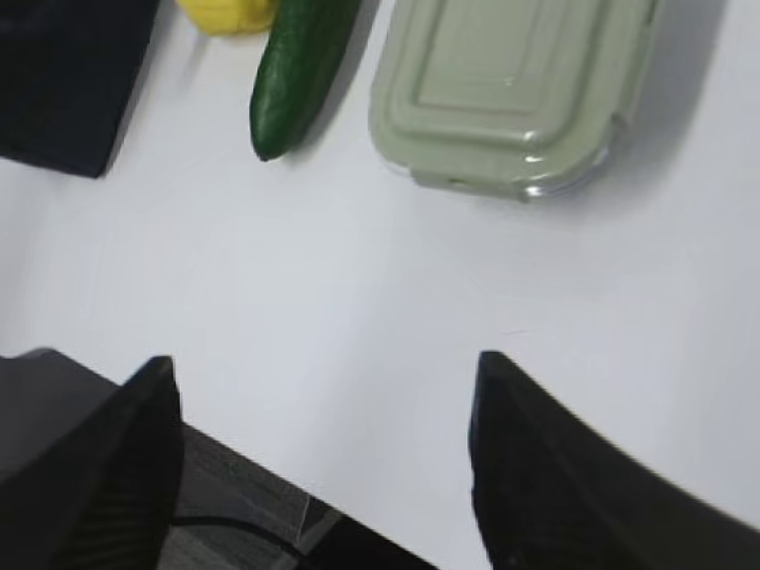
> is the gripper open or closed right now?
it's open
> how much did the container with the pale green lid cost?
i can't tell its price from a photo.
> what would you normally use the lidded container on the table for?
storing or carrying food
> Tell me how to nudge the arm so it's aiming right at the lunch box at pixel (x=507, y=72). Roughly is fine. Answer in a sentence.
You point straight at the lunch box at pixel (x=507, y=72) after moving 8 centimeters to the right and 3 centimeters up.
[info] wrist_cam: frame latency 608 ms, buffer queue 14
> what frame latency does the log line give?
the log line gives a frame latency of 608 ms.
